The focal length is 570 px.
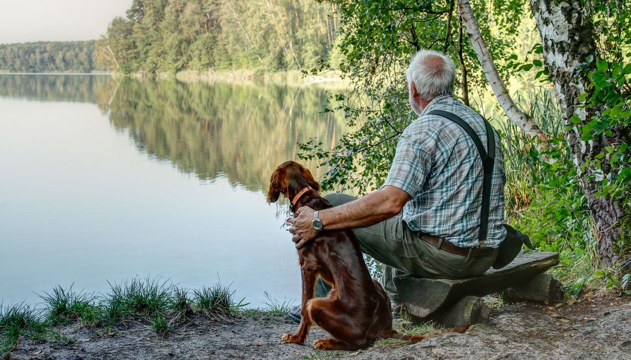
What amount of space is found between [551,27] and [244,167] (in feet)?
36.3

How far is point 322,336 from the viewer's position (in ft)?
11.6

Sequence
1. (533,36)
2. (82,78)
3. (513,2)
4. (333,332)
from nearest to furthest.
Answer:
(333,332)
(513,2)
(533,36)
(82,78)

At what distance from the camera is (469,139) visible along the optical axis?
2.95m

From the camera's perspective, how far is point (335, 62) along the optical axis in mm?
31172

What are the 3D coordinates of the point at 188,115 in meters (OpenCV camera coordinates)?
(-5.91, -3.00, 26.23)

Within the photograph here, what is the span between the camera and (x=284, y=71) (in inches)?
2085

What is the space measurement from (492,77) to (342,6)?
6.90ft

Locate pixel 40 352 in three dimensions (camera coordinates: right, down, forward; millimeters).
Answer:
(-1508, 944, 3100)

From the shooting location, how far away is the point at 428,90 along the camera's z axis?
10.2 feet

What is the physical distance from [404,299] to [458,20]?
3709 mm

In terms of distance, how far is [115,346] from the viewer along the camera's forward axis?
322 cm

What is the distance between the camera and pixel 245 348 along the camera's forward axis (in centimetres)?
324

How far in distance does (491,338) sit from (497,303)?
1.02 metres

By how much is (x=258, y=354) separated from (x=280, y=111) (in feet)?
74.7

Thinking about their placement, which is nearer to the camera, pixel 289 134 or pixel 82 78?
pixel 289 134

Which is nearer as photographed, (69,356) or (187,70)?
(69,356)

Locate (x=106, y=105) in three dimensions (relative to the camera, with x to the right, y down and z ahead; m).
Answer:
(-11.94, -4.26, 32.34)

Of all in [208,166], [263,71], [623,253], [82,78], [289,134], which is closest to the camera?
[623,253]

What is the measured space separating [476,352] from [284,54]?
5144 cm

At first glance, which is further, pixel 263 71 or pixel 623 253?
pixel 263 71

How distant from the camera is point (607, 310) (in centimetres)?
349

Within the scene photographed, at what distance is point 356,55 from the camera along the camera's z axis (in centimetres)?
623
